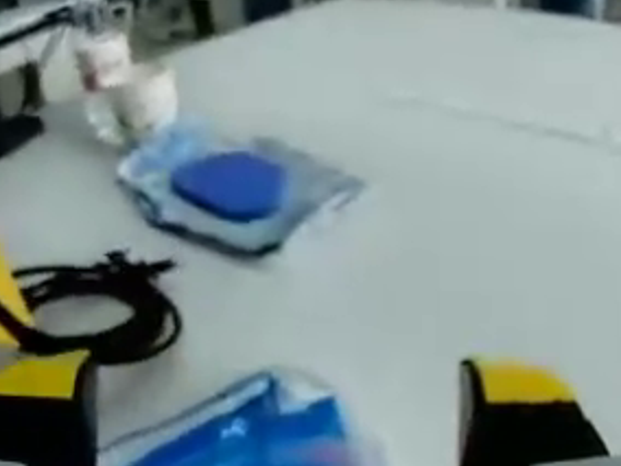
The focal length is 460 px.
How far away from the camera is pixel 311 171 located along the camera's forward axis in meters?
0.354

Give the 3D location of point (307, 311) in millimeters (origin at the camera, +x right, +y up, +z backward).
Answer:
(-1, -44, -257)

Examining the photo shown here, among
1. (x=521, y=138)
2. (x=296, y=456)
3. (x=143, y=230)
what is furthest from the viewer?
(x=521, y=138)

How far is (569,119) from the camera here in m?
0.411

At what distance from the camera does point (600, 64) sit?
0.536 meters

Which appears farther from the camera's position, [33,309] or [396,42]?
[396,42]

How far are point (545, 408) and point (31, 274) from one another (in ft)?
1.055

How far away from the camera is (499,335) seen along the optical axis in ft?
0.739

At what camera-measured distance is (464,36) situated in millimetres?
683

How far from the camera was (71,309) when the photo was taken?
0.265 m

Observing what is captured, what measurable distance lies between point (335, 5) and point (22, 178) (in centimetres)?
83.0

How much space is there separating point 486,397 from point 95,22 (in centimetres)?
46.9

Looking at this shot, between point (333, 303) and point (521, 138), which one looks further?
point (521, 138)

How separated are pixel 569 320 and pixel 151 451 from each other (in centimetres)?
21.6

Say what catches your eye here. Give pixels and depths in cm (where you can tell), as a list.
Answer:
- sponge bag (232,184): 35.1 cm
- bottle (103,47): 40.6 cm
- cable (99,285)

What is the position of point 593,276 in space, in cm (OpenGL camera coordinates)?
(17.2, -3.3, -24.4)

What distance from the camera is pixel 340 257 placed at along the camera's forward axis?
11.44 inches

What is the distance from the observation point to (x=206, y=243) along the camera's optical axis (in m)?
0.313
